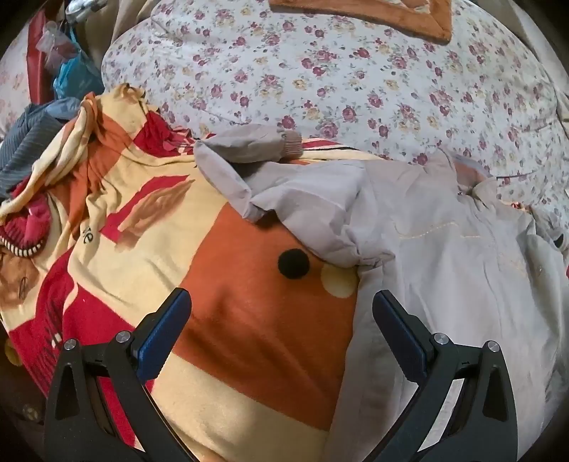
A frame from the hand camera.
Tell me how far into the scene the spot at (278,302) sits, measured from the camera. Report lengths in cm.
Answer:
16.1
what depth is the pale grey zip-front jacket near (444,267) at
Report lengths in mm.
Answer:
146
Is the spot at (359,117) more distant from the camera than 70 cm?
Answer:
Nope
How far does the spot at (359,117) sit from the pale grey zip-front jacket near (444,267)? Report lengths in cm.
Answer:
29.8
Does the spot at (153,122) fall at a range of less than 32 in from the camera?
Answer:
Yep
